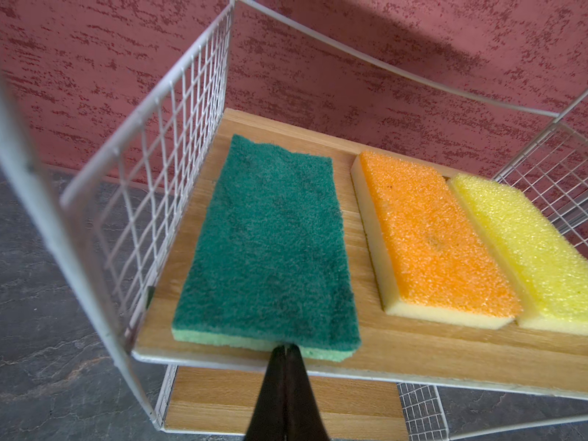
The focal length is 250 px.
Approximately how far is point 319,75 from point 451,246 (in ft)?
0.947

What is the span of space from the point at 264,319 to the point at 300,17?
0.334m

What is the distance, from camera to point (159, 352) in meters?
0.093

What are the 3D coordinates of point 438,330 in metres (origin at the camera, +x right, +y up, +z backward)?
(0.076, -0.054, -0.135)

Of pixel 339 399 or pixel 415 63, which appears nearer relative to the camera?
pixel 339 399

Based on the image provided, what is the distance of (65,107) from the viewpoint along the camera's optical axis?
0.365m

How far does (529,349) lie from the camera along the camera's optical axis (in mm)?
144

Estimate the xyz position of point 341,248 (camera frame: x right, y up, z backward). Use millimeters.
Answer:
(24, -13, -125)

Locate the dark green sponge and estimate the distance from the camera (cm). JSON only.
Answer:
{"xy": [267, 244], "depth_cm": 11.4}

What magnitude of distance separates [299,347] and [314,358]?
1.2 cm

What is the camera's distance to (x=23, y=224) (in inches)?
13.42

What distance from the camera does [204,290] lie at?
0.304ft

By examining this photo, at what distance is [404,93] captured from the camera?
0.368 metres

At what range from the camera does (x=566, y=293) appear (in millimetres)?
151

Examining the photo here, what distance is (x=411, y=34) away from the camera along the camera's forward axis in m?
0.316

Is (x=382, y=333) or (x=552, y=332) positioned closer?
(x=382, y=333)

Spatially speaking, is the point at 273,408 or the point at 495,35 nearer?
the point at 273,408

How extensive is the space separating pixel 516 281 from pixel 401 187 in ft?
0.276
